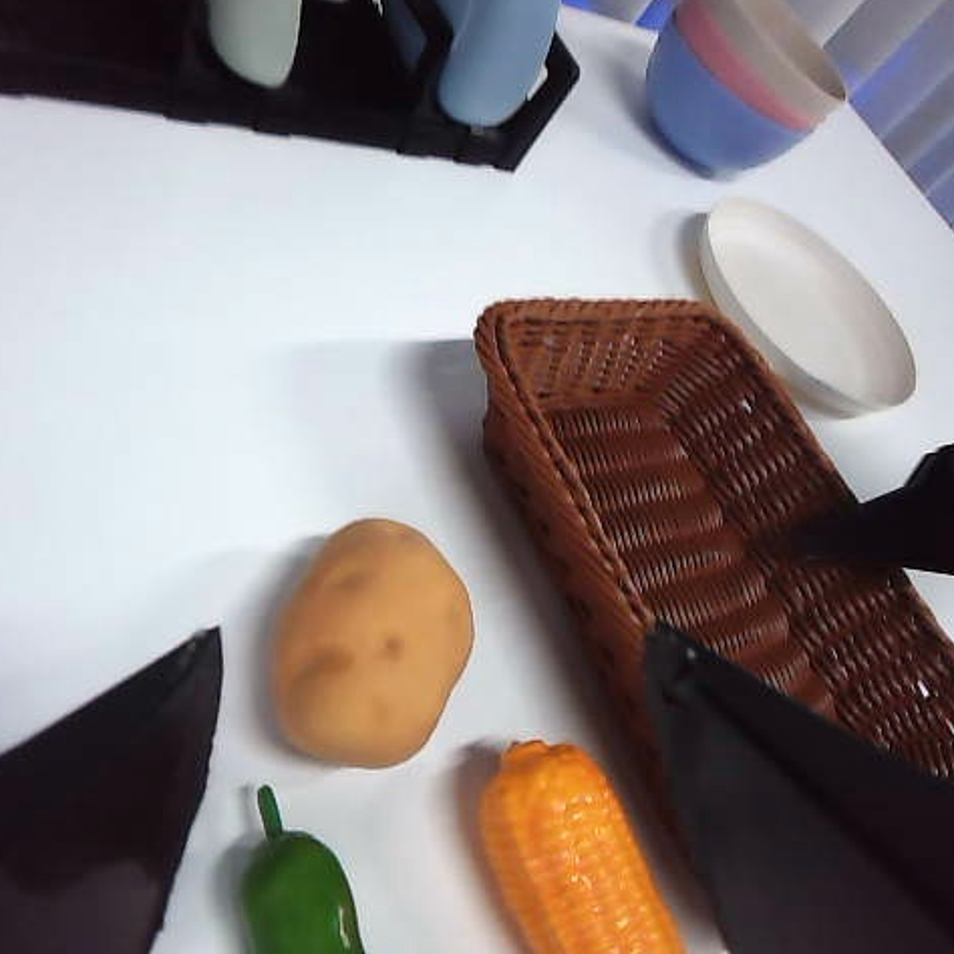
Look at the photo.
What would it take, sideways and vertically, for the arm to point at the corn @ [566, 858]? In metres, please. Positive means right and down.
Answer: [0.041, 0.143]
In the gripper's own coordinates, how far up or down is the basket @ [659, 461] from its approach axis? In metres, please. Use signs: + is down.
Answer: 0.094
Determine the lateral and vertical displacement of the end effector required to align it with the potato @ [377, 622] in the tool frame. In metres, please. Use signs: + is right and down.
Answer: [-0.019, 0.080]
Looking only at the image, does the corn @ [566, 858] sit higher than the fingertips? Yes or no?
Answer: no
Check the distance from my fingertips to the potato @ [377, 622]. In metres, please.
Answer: 0.171
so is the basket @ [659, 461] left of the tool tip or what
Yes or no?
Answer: no
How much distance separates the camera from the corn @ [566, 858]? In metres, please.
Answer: 0.289
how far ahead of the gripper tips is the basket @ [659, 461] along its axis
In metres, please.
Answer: 0.344
